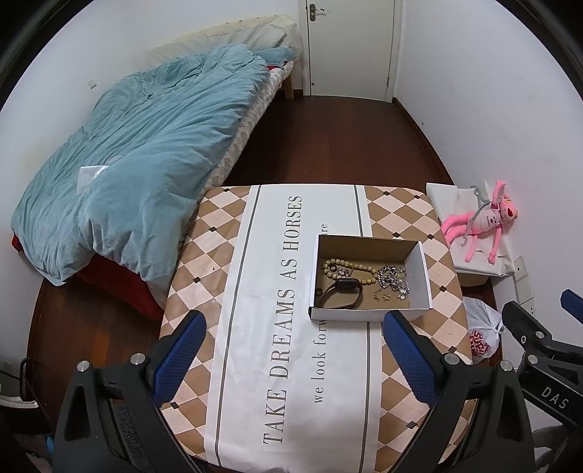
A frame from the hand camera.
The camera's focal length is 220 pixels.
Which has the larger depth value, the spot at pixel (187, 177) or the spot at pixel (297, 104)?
The spot at pixel (297, 104)
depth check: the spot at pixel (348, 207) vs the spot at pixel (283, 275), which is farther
The spot at pixel (348, 207)
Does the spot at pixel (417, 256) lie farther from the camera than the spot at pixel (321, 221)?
No
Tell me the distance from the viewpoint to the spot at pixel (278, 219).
0.455 meters
